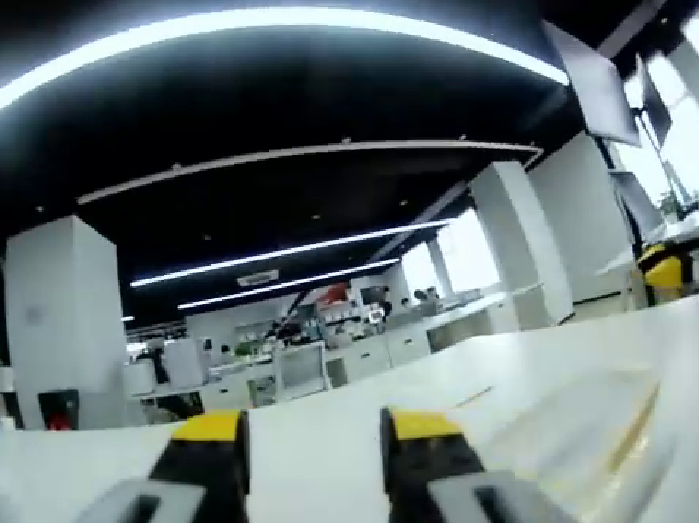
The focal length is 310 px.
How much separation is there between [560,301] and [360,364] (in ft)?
10.26

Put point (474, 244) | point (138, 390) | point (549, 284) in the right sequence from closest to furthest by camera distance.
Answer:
1. point (138, 390)
2. point (549, 284)
3. point (474, 244)

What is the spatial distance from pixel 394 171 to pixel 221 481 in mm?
3963

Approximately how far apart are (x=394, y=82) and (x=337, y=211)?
224.4 cm

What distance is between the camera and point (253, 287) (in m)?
5.00

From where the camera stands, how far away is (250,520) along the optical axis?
0.26 metres

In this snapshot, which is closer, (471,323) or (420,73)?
(420,73)

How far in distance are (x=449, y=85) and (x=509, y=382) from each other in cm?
284.1

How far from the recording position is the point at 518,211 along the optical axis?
12.607 feet

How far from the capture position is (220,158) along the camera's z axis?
243.5 cm

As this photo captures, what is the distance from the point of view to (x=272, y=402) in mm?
2118

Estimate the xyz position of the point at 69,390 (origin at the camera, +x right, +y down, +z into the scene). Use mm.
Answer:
(-2217, 1057, 1530)

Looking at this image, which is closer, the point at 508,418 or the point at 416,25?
the point at 508,418

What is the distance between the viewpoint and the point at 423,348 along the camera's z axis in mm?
2662

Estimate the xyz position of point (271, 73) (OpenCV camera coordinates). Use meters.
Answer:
(-0.530, -1.388, 1.904)

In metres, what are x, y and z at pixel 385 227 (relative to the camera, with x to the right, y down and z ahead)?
(0.643, -0.610, 5.449)

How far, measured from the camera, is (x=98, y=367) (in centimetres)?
194.6

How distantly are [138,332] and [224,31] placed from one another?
523.7cm

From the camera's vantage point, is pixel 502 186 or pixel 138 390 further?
pixel 502 186

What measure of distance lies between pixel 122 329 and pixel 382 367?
2.80 metres

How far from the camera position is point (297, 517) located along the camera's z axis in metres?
0.27

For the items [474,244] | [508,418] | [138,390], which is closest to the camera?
[508,418]

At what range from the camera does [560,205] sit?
4013 millimetres
